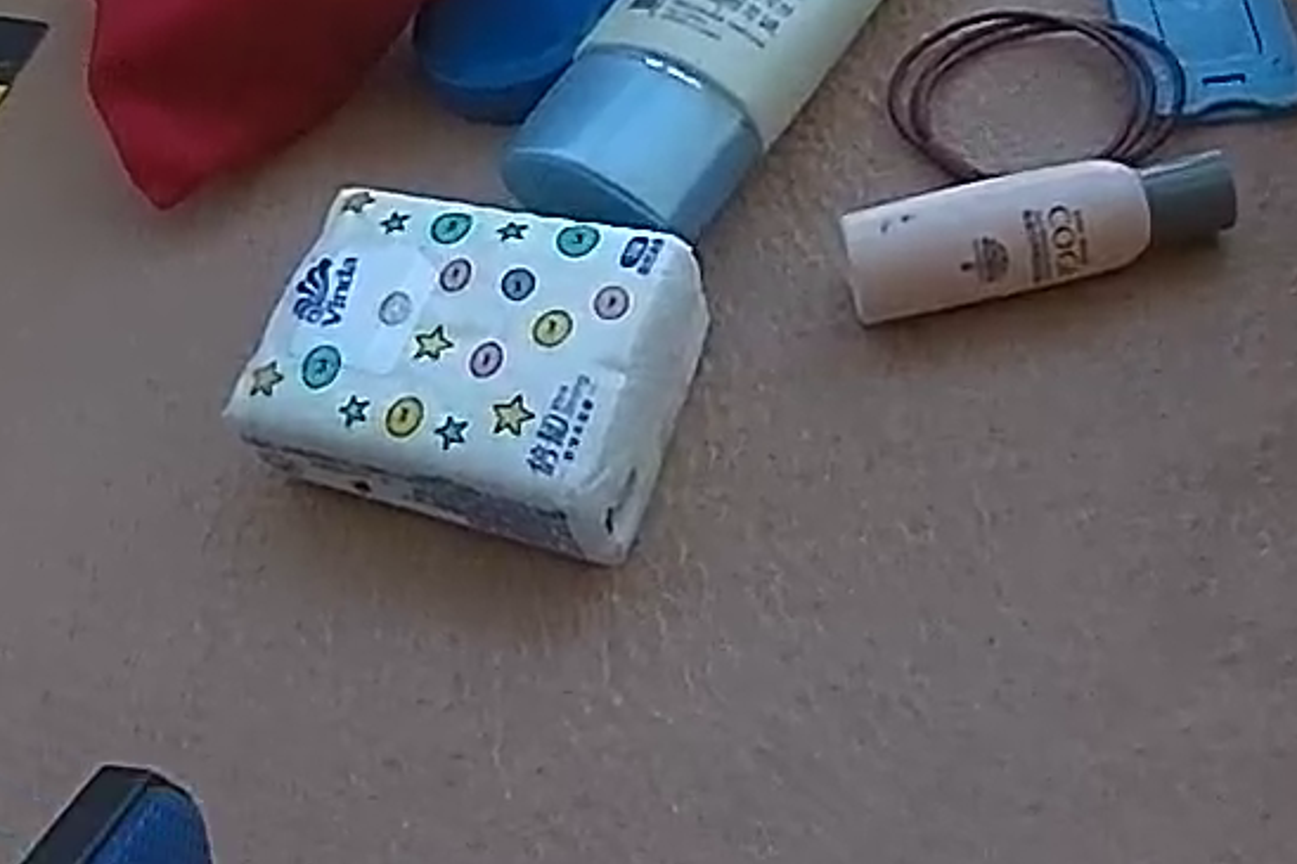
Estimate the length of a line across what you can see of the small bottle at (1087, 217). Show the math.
Physical size ~ 7.2 cm
Endpoints: (847, 270), (1234, 186)
Apparent size = sqrt((1234 - 847)**2 + (270 - 186)**2) = 396 px
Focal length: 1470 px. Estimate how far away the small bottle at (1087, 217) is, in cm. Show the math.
Distance = focal length * physical size / apparent size = 1470 * 7.2 / 396 = 26.7 cm
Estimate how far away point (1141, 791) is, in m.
0.215
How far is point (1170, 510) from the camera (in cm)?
24.0
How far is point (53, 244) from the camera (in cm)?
31.4
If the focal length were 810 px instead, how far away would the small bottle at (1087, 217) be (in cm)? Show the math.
Distance = focal length * physical size / apparent size = 810 * 7.2 / 396 = 14.7 cm
